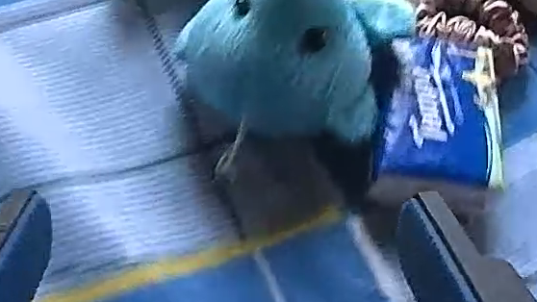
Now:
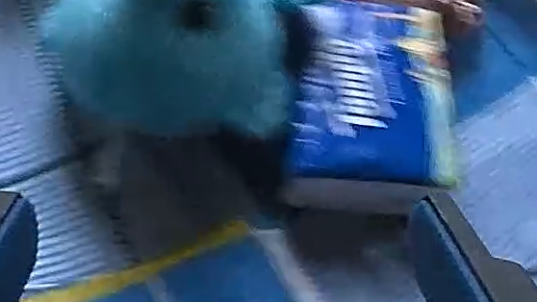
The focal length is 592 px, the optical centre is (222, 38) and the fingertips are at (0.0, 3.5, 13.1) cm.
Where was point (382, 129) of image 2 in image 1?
[446, 143]
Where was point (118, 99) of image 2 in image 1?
[242, 104]
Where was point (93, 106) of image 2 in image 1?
[219, 108]
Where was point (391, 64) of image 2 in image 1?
[454, 91]
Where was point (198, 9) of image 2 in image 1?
[311, 36]
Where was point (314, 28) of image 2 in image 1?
[399, 58]
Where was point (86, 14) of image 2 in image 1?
[218, 34]
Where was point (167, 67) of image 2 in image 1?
[284, 81]
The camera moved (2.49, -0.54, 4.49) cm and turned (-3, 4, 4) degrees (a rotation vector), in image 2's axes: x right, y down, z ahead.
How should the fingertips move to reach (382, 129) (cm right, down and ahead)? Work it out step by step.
Same point in image 1: (446, 143)
Lens distortion: too large to triangulate
Depth ≈ 17.7 cm
Right of the camera = (x − centre x) × depth / focal length = (382 − 222) × 17.7 / 592 = 4.8 cm
Down from the camera = (y − centre y) × depth / focal length = (129 − 38) × 17.7 / 592 = 2.7 cm
From the fingertips = (right, down, depth) − fingertips = (4.8, 2.7, 17.7) − (0.0, 3.5, 13.1) = (4.8, -0.8, 4.6) cm
If I closed now, would that point be between the fingertips? no
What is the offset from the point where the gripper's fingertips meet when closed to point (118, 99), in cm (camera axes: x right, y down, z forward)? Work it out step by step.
Same point in image 1: (242, 104)
Lens distortion: small
Without the rotation = (242, 104) rotated by (3, -4, -4) degrees = (204, 73)
Disparity in x = 204 − 118 = 86 px
Pixels from centre = 204 − 222 = -18 px
Depth = (focal length × move right − pixels from centre × move ahead) / disparity = (592 × 2.49 − (-18) × 4.49) / 86 = (1474.08 − (-80.82)) / 86 = 1554.9 / 86 = 18.1 cm
Right of the camera = (x − centre x) × depth / focal length = (118 − 222) × 18.1 / 592 = -3.2 cm
Down from the camera = (y − centre y) × depth / focal length = (99 − 38) × 18.1 / 592 = 1.9 cm
From the fingertips = (right, down, depth) − fingertips = (-3.2, 1.9, 18.1) − (0.0, 3.5, 13.1) = (-3.2, -1.6, 5.0) cm
If I closed now, would that point be between the fingertips? no
